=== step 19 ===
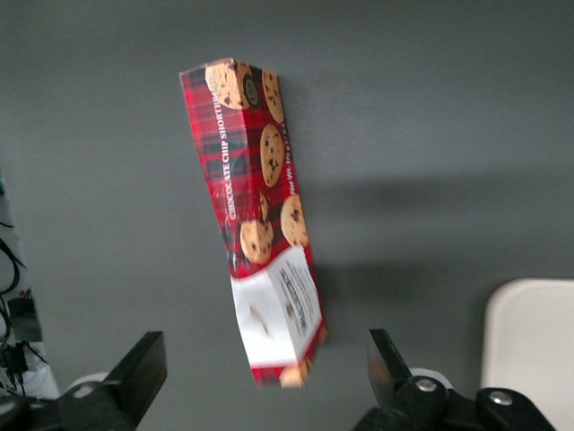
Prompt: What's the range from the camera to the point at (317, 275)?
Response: About 35.2 cm

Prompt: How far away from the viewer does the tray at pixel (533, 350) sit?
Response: About 31.5 cm

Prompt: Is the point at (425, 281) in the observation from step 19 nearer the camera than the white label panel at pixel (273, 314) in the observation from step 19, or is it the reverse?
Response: The white label panel at pixel (273, 314) in the observation from step 19

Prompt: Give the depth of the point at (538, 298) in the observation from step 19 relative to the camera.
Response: About 30.5 cm

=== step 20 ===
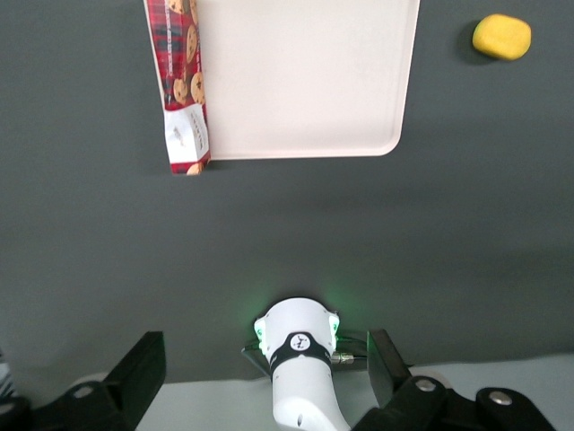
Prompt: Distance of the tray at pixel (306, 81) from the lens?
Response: About 53.0 cm

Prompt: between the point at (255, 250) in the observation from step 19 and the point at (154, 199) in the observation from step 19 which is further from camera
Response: The point at (154, 199) in the observation from step 19

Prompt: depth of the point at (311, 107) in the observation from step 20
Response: About 54.9 cm

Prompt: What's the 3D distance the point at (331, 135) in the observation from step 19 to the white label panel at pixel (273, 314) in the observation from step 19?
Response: About 17.0 cm

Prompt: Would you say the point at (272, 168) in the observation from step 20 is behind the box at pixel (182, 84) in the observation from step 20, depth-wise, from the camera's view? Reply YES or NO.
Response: YES

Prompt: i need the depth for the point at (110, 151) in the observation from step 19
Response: About 38.0 cm

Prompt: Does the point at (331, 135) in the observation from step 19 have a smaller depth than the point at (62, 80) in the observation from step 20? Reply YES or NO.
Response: YES

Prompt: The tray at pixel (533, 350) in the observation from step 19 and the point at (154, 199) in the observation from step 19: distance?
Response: About 40.1 cm

